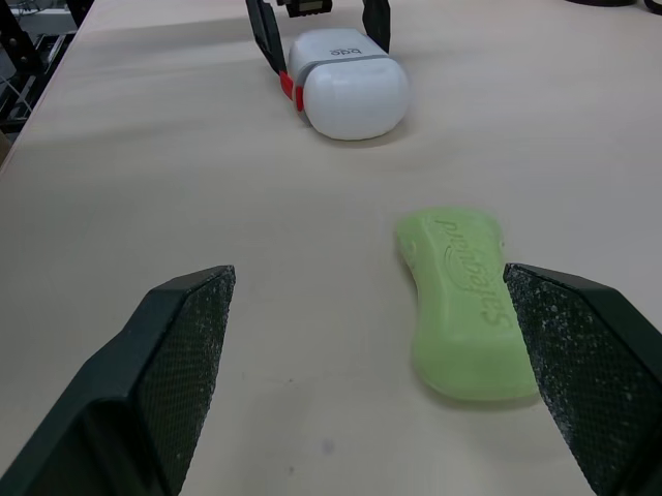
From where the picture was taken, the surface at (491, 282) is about 154 mm away.
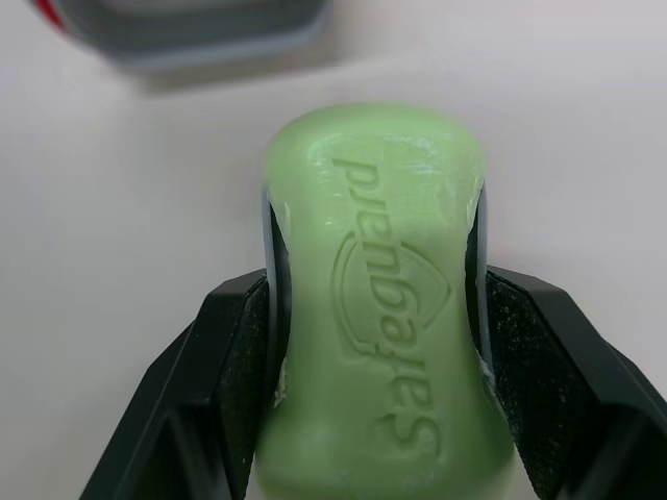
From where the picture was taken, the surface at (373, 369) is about 70 mm away.
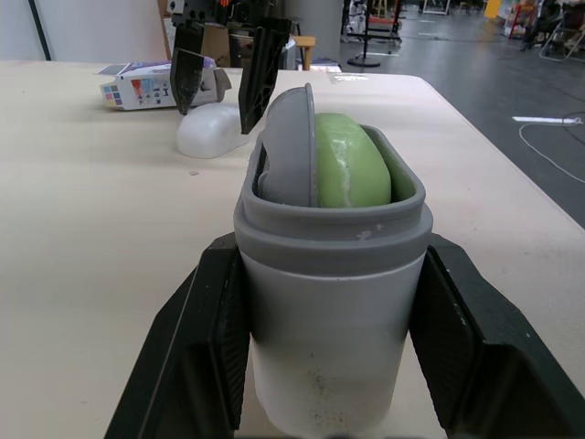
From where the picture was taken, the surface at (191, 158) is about 279 mm away.
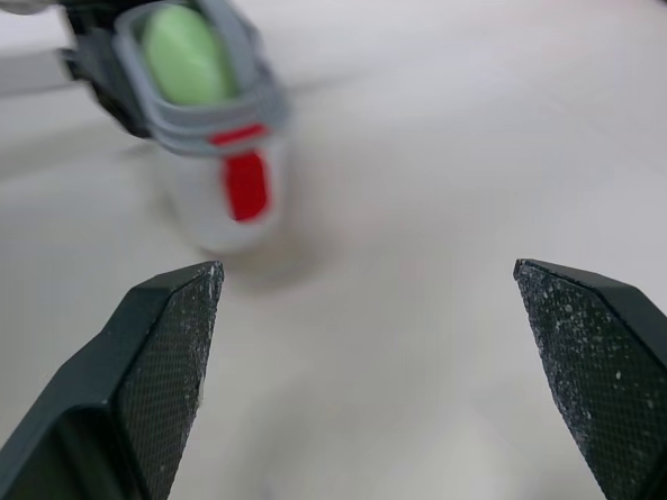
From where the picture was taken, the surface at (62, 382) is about 59 mm away.
